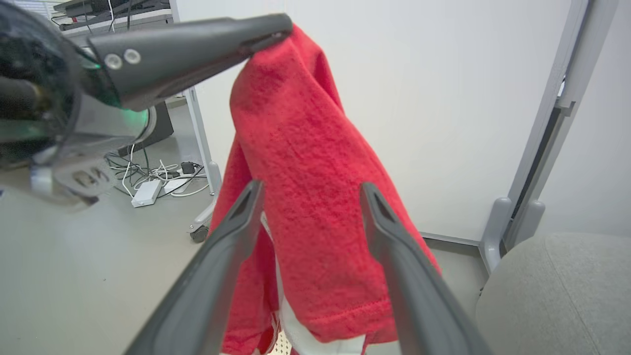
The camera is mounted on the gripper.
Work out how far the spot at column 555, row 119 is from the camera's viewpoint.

Approximately 53.0 cm.

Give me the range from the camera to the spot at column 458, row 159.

Approximately 64.2 cm.

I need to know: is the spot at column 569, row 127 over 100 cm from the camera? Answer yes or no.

No.

